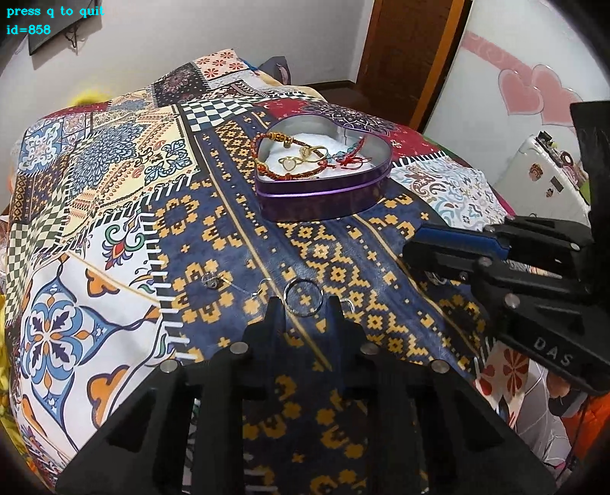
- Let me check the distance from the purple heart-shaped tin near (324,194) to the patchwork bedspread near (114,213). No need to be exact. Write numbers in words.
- eighteen centimetres
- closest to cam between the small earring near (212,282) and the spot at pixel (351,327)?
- the spot at pixel (351,327)
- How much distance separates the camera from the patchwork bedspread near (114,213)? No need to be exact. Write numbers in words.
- fifteen centimetres
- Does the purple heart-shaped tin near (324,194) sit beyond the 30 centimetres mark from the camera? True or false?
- false
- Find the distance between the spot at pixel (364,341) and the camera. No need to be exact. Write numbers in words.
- eight centimetres
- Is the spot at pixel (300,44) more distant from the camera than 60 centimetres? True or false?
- true
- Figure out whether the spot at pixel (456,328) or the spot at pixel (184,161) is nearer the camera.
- the spot at pixel (456,328)
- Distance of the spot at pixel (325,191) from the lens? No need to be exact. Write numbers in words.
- fourteen centimetres
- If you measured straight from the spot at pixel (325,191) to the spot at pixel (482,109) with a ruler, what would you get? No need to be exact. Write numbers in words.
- one hundred seven centimetres
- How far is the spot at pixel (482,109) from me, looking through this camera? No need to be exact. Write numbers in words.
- sixty-six centimetres
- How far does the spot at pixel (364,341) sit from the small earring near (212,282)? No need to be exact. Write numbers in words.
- nine centimetres
